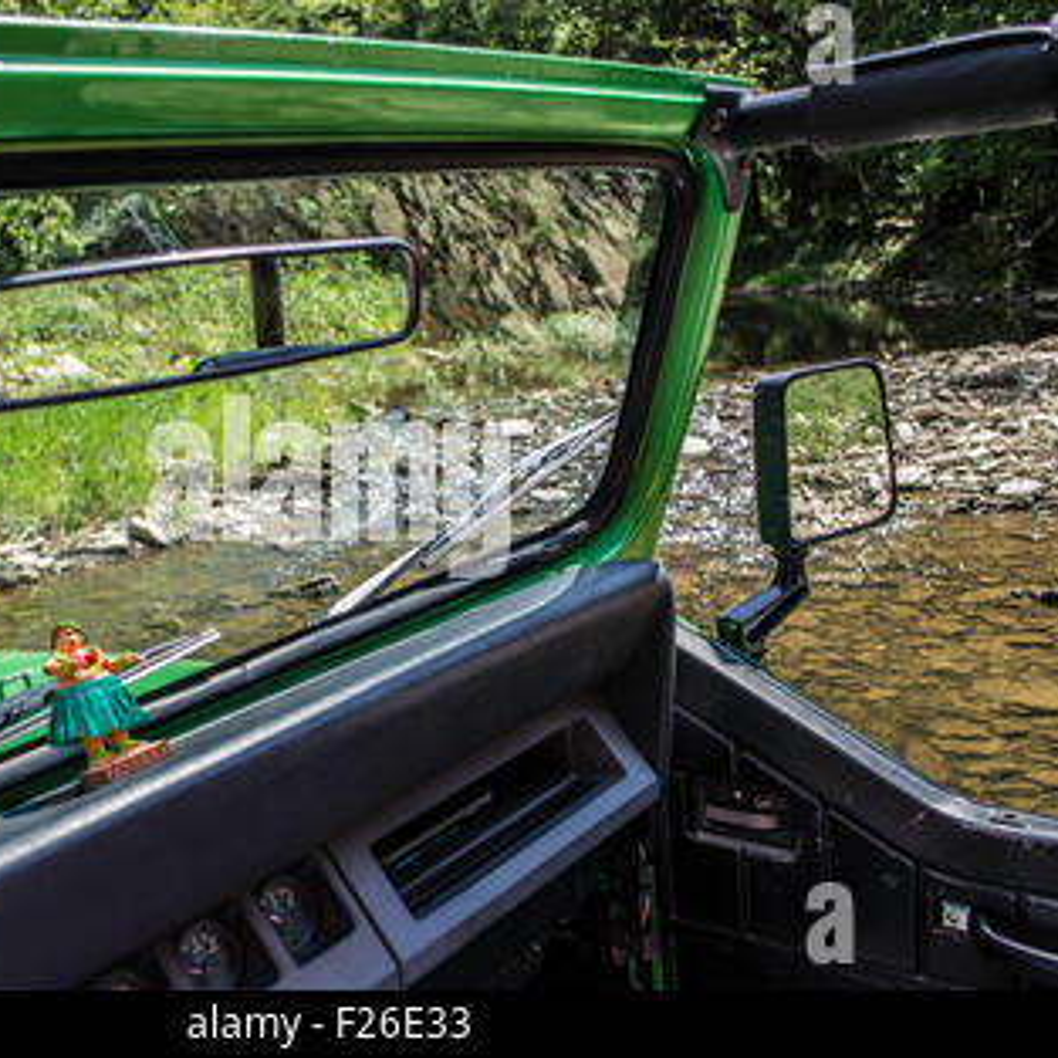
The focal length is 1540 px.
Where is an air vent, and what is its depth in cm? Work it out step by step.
Pixel: (481, 823)
Edge pixels: (393, 883), (576, 762)
Span in pixels = sqrt((576 - 393)^2 + (883 - 762)^2) = 219 px
True span ≈ 13.7 cm
Distance from the camera = focal length * true span / span in pixels = 1540 * 13.7 / 219 = 96.3 cm
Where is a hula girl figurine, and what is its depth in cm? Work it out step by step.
Pixel: (96, 708)
Edge pixels: (59, 627), (126, 772)
Span in pixels = sqrt((126 - 59)^2 + (772 - 627)^2) = 160 px
True span ≈ 8.5 cm
Distance from the camera = focal length * true span / span in pixels = 1540 * 8.5 / 160 = 81.8 cm
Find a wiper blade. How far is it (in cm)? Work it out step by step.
Pixel: (478, 512)
Edge pixels: (319, 620), (613, 414)
Span in pixels = sqrt((613 - 319)^2 + (620 - 414)^2) = 359 px
True span ≈ 26.0 cm
Distance from the camera = focal length * true span / span in pixels = 1540 * 26.0 / 359 = 111.5 cm
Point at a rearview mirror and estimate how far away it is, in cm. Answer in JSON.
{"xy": [150, 322], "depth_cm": 82.4}
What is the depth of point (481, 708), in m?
0.939
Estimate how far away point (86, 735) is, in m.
0.804
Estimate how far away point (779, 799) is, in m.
1.002
